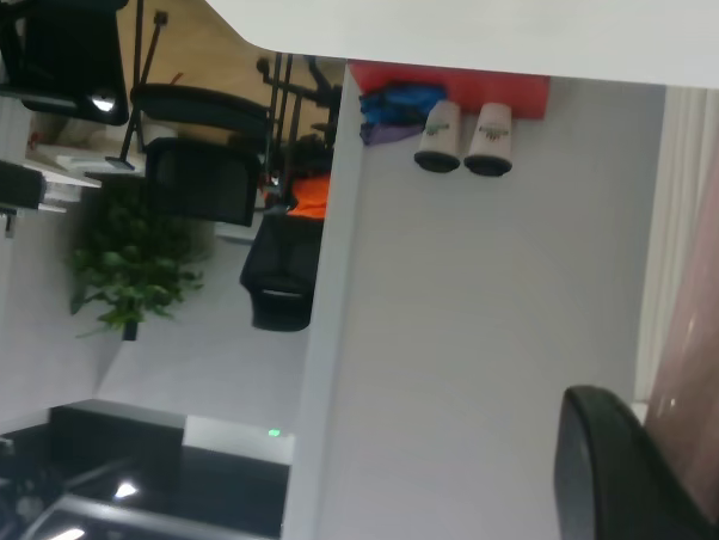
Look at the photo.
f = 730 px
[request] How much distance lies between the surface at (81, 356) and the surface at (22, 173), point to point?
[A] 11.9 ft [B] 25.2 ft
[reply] [A]
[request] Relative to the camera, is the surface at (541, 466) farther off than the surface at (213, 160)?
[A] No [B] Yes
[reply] [A]
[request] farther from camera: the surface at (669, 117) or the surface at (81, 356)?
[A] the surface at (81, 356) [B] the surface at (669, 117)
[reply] [A]
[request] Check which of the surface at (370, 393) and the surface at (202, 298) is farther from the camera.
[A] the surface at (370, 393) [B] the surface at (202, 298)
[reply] [B]
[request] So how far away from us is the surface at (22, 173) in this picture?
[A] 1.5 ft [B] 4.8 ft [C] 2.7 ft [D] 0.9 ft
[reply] [A]
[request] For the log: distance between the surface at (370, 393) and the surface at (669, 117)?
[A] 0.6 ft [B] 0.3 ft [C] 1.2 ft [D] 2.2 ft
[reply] [D]
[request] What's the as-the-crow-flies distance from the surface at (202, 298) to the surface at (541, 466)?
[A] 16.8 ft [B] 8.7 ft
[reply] [B]
